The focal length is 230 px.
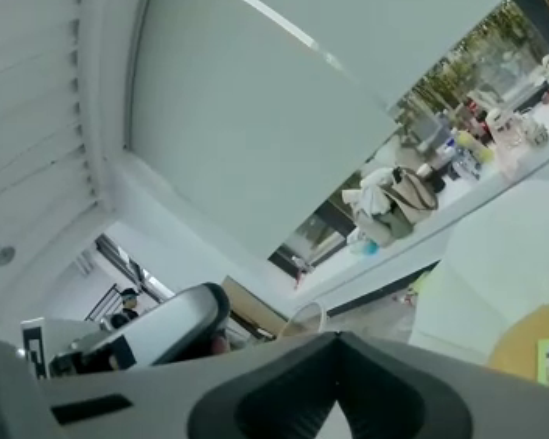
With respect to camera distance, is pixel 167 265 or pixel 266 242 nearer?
pixel 266 242

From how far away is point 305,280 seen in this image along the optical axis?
2.18 meters

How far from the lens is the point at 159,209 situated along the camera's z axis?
2.36m

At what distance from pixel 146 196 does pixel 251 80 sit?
5.450ft

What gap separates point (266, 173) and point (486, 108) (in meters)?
1.35

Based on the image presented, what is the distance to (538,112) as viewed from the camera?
1.841ft

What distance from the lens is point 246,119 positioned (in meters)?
1.44

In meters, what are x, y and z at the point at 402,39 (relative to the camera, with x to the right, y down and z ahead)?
(0.492, -0.784, 0.751)

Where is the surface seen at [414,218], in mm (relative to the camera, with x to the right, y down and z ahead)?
(682, -4, 1013)

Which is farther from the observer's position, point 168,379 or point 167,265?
point 167,265

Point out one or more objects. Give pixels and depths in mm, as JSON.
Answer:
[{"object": "seat", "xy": [520, 347], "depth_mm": 365}]

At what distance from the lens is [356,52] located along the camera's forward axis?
2.916ft

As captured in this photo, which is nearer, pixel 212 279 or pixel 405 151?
pixel 405 151

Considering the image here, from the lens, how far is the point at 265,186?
1.71 meters

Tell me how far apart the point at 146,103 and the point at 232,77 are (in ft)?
3.21

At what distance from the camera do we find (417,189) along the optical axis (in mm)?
949

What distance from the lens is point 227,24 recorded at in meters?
1.11

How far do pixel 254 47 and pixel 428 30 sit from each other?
0.87 meters
